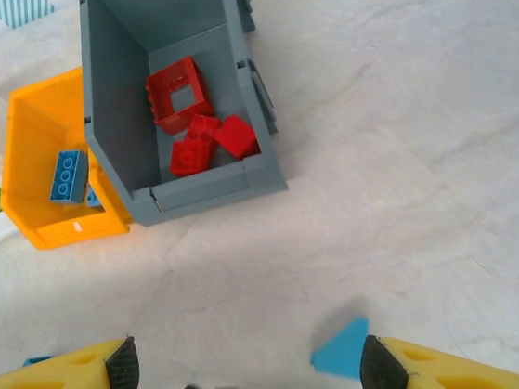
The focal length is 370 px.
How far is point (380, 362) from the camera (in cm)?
8.1
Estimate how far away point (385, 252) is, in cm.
32.6
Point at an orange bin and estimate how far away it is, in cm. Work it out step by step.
Pixel: (25, 181)
Edge pixels: (24, 86), (76, 243)
Size in the image = √((76 - 24)² + (243 - 86)²) = 165 px
Physical size ≈ 18.7 cm
Distance = focal length · physical size / size in the image = 370 · 18.7 / 165 = 41.9 cm
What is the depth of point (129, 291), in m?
0.40
